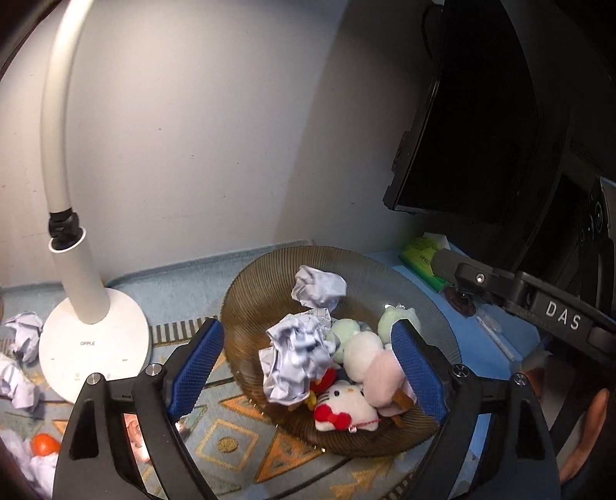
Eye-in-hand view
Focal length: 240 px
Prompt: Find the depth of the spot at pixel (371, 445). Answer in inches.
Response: About 5.8 inches.

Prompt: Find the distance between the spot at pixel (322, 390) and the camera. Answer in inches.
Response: About 7.8 inches.

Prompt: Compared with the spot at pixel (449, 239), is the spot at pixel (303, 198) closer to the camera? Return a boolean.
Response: True

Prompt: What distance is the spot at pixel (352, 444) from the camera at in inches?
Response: About 5.9 inches.

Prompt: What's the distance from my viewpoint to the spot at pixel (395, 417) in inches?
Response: About 7.2 inches.

